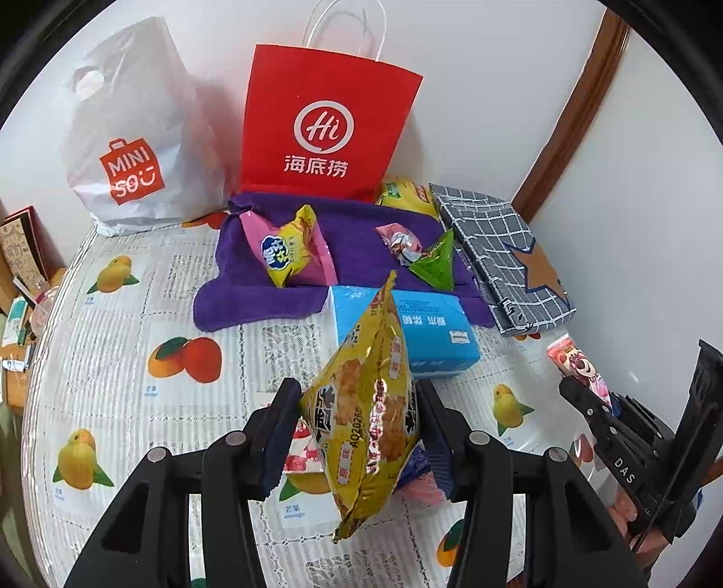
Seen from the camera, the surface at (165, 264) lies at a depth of 30 cm.
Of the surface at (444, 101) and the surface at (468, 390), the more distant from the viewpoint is the surface at (444, 101).
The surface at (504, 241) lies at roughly 52 cm from the camera.
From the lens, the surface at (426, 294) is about 30 cm away.
